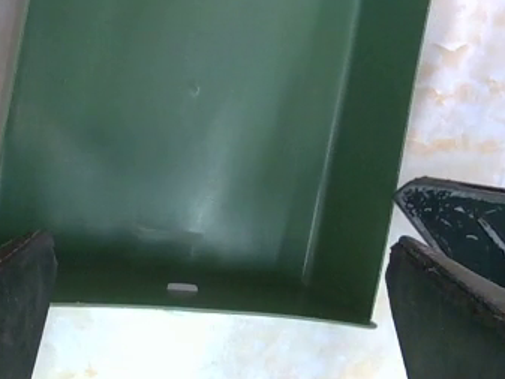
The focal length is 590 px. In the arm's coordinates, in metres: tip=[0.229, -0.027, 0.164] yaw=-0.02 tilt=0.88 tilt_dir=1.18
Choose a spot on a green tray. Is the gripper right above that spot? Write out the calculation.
Green tray: pixel (207, 122)
Spot straight below the gripper: (97, 195)
Error right in the picture ≈ 0.057 m
Error up in the picture ≈ 0.036 m
Picture right, in the arm's axes = (cos(yaw), sin(yaw)) = (cos(-0.02), sin(-0.02)) = (1.000, -0.020)
Picture up, in the arm's axes = (-sin(yaw), cos(yaw)) = (0.020, 1.000)
Move = error right × picture right + error up × picture up = 0.057 × (1.000, -0.020) + 0.036 × (0.020, 1.000) = (0.058, 0.035) m
Target = tip + move = (0.229, -0.027) + (0.058, 0.035) = (0.287, 0.008) m
Distance to move = √(0.058² + 0.035²) = 0.068 m
Lined up (within 0.02 m)? 0.068 ≥ 0.02, so no
